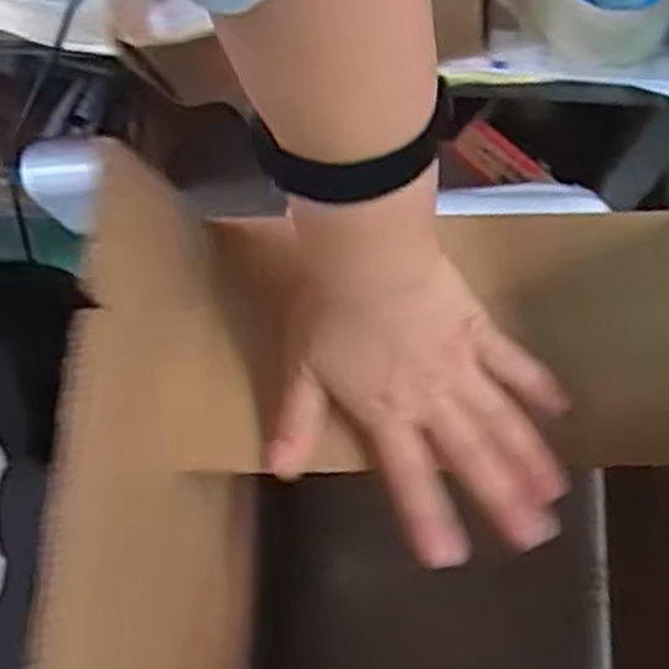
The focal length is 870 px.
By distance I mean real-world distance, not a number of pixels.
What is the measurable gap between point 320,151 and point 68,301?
11.8 cm

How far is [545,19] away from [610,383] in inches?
9.14

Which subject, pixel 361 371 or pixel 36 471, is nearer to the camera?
pixel 36 471

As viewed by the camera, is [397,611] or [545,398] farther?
[397,611]

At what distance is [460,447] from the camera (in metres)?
0.43

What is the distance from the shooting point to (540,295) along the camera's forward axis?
449 mm

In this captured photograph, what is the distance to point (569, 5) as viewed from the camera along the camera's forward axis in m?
0.49

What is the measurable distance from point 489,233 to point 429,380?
9.0cm

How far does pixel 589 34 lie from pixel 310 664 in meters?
0.53

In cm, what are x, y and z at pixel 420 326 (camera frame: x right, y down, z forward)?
(4.1, -0.4, 40.8)

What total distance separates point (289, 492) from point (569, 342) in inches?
14.02

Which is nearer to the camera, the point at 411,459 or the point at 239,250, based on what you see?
the point at 411,459

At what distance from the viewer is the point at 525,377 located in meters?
0.42

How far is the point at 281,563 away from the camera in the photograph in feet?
2.46

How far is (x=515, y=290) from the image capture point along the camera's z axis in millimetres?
453

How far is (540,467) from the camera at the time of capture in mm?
424

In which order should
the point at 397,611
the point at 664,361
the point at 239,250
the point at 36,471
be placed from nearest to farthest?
the point at 36,471, the point at 664,361, the point at 239,250, the point at 397,611

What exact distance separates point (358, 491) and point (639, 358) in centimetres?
35.6

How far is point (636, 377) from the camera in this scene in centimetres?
42.5

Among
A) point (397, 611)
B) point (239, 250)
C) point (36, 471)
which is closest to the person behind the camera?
point (36, 471)

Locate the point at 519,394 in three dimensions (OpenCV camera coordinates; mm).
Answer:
(91, 29, 425)

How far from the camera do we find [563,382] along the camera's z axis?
0.44 m

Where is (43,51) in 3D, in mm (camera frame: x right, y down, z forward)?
(-186, -183, 573)
